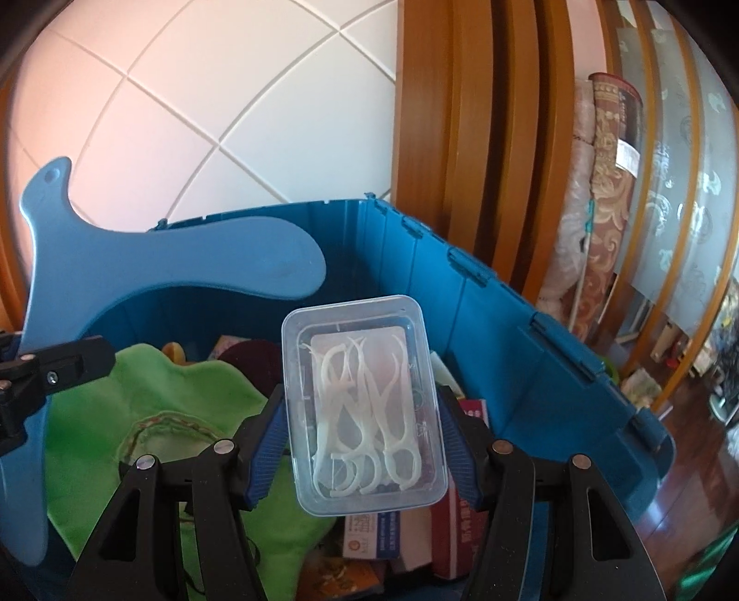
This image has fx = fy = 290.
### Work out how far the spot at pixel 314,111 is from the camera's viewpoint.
Approximately 0.539 metres.

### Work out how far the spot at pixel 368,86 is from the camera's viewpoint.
Approximately 0.520 metres.

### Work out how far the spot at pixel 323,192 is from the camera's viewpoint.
Approximately 0.659 metres.

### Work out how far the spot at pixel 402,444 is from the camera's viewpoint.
Approximately 0.093 metres.

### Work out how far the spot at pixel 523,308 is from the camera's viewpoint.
Approximately 0.175 metres.

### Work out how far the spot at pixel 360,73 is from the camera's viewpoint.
Approximately 0.498 metres.

